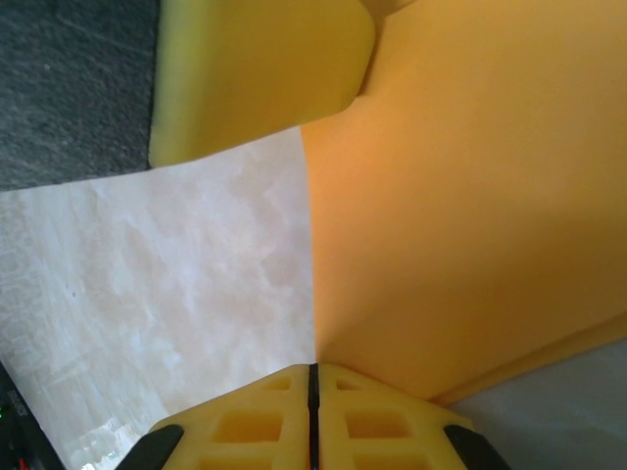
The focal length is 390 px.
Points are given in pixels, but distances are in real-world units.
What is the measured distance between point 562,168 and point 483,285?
0.071 ft

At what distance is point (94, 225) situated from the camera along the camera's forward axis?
6.75 inches

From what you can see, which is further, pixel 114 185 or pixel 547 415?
pixel 114 185

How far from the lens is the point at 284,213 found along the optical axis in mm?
93

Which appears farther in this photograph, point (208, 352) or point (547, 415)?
point (208, 352)

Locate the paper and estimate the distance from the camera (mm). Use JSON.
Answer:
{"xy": [460, 215], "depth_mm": 64}

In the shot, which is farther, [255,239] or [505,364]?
[255,239]

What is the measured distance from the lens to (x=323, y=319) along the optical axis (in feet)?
0.294

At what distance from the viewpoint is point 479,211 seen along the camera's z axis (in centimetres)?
6.2

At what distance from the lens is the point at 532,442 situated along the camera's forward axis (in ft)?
0.214

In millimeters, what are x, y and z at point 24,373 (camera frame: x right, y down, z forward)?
(-259, 120, 340)

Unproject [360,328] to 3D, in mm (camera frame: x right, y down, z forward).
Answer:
(10, 19, 83)

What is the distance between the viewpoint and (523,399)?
0.212ft

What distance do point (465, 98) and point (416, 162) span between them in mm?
13

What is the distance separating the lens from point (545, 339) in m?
0.060

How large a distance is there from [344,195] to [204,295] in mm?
66

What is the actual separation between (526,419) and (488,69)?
0.190 ft

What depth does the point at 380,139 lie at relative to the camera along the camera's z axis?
0.233 feet
